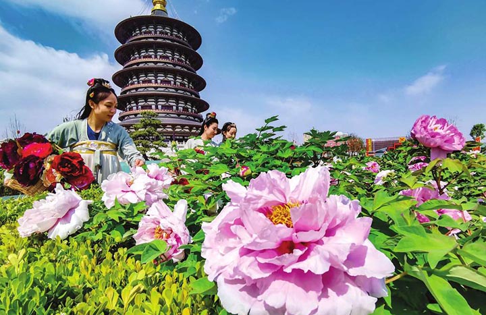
Prompt: Of the two, the woven basket seen at (27, 189) and the woman carrying flower basket seen at (98, 133), which one is farther back? Answer in a sentence.
Response: Of the pair the woven basket seen at (27, 189) and the woman carrying flower basket seen at (98, 133), the one farther out is the woman carrying flower basket.

Prompt: From where this photo was taken, how far away is the point at (126, 199), in feet? A rough figure will do. Answer in a sentence.
Response: The depth of the point at (126, 199) is 5 feet.

Prompt: depth of the point at (95, 241)
(in feet) A rough figure will do. Answer in a sentence.
Response: The point at (95, 241) sits 5 feet from the camera.

Prompt: Estimate the distance from the camera to the point at (306, 193). (in feet) A rough figure will do. Answer in a sentence.
Response: The point at (306, 193) lies at roughly 3 feet from the camera.

Prompt: How far is the woman carrying flower basket seen at (98, 133) from the woven basket seen at (27, 189), in feet? A rough figure will do. Answer in a sentence.
Response: Between the woman carrying flower basket seen at (98, 133) and the woven basket seen at (27, 189), the distance is 3 feet.

